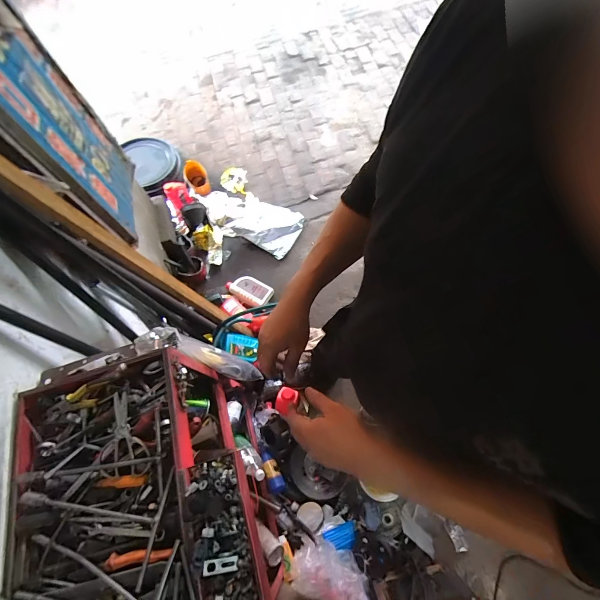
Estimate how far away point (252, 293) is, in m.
1.552
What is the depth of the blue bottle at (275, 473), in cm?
121.6
